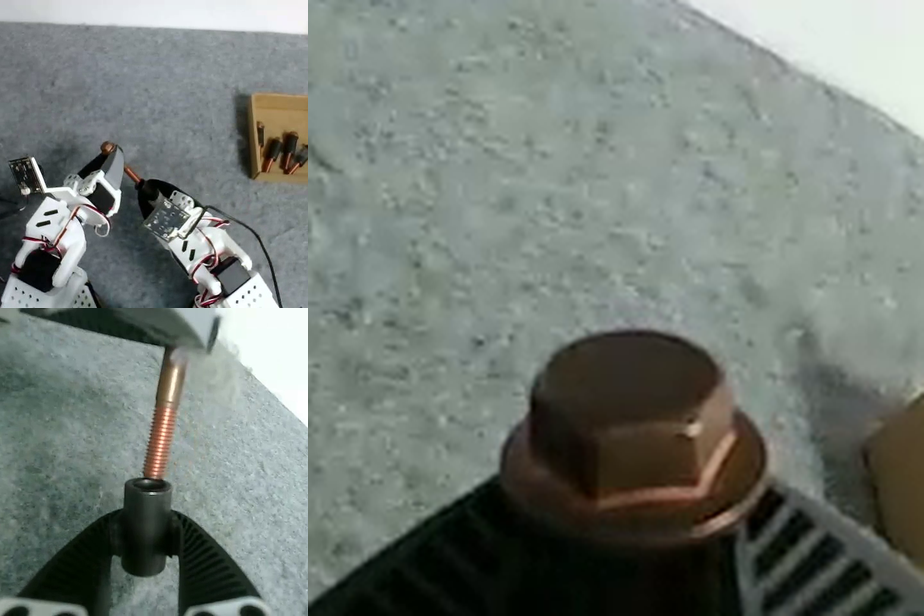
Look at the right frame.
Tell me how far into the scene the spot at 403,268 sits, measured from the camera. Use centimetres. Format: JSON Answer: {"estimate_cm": 33.8}
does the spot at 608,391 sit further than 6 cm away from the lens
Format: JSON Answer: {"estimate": true}
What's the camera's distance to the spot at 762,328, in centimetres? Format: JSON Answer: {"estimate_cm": 42.6}
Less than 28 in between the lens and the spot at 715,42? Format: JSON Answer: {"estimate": true}
